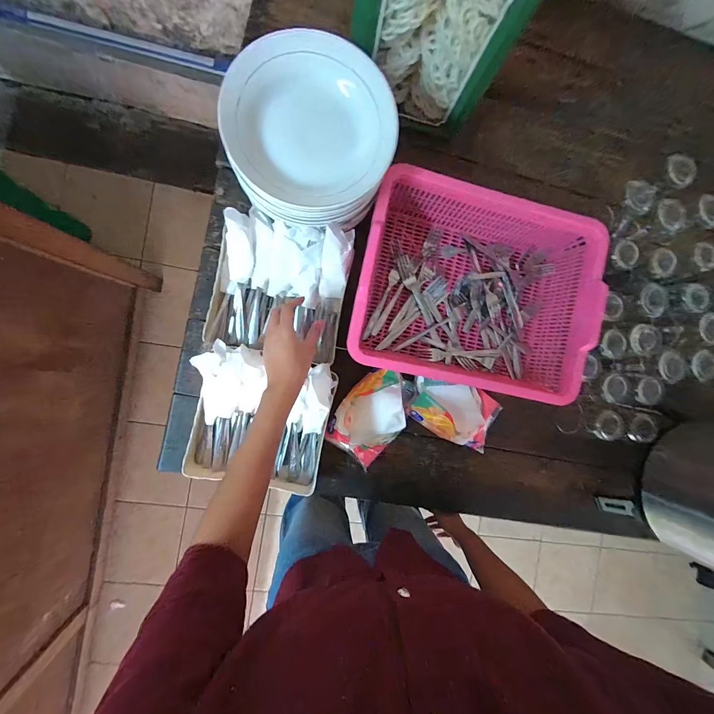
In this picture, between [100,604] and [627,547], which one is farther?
[627,547]

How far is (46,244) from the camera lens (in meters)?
0.719

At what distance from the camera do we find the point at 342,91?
16.15 inches

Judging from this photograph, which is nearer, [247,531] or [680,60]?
[247,531]

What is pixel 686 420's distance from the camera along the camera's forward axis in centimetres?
62.9

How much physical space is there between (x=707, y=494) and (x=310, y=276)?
0.744 metres

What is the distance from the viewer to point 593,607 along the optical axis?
4.908 ft

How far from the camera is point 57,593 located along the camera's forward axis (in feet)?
2.937

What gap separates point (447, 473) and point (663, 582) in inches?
60.35

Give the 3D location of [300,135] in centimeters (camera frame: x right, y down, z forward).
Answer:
(-7.5, -29.5, 43.0)

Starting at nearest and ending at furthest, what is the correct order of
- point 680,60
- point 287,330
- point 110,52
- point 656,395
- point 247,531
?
point 247,531 < point 287,330 < point 656,395 < point 680,60 < point 110,52

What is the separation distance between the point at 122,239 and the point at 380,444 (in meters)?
1.248

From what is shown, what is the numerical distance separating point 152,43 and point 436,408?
1403mm

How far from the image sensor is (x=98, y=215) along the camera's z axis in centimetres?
119.9

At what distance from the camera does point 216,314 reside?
531 millimetres

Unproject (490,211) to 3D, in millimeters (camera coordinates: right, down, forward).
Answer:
(225, -245, 545)

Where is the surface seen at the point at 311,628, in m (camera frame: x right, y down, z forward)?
(-0.039, 0.237, 0.282)

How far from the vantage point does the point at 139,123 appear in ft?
4.010

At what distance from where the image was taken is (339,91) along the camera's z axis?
40.9 cm

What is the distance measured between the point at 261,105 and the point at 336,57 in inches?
4.30

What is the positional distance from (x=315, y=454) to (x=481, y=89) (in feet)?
2.162

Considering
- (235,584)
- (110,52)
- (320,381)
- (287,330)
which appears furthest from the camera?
(110,52)

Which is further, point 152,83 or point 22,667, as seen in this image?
point 152,83
